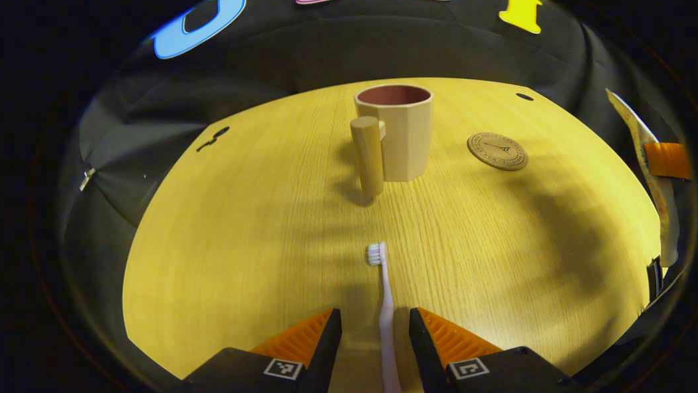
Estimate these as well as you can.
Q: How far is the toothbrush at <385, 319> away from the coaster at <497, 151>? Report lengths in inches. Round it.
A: 11 in
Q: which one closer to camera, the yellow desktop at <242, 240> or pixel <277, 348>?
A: pixel <277, 348>
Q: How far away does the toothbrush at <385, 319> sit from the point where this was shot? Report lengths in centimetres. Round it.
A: 13 cm
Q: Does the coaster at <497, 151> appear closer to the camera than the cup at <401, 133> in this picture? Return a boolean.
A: false
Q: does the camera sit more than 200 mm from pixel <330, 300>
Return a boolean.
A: false
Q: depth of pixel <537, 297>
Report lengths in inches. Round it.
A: 4 in
